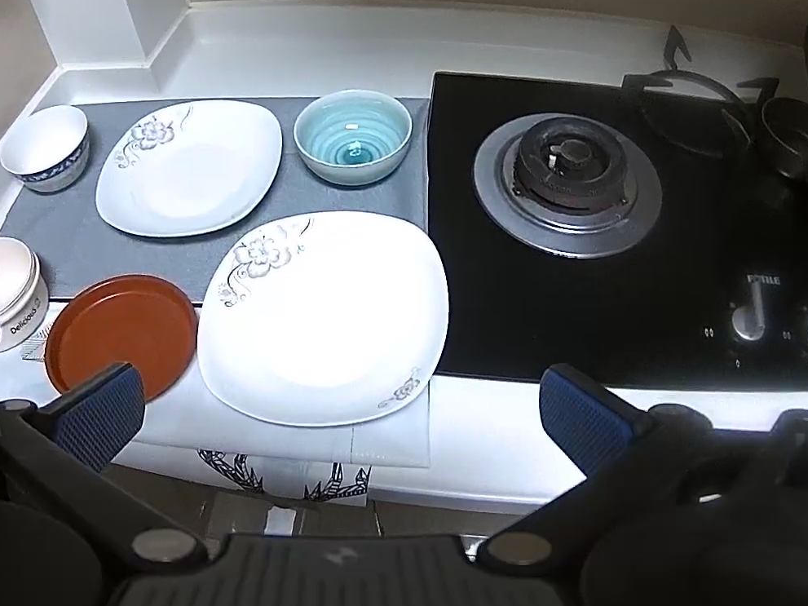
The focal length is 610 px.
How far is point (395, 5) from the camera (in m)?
0.78
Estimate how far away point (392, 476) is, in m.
0.44
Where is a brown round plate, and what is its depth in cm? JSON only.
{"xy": [139, 320], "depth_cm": 54.8}
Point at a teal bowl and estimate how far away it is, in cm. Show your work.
Position in the image: (351, 135)
Opposite edges: (294, 138), (410, 138)
Apparent size = 410 - 294 = 116 px
True size: about 12.2 cm
Depth = focal length * true size / apparent size = 610 * 12.2 / 116 = 64.2 cm
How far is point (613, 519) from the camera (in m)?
0.06
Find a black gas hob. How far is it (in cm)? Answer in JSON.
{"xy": [677, 268], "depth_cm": 52.7}
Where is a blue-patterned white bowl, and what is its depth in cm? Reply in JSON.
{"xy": [43, 151], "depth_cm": 68.2}
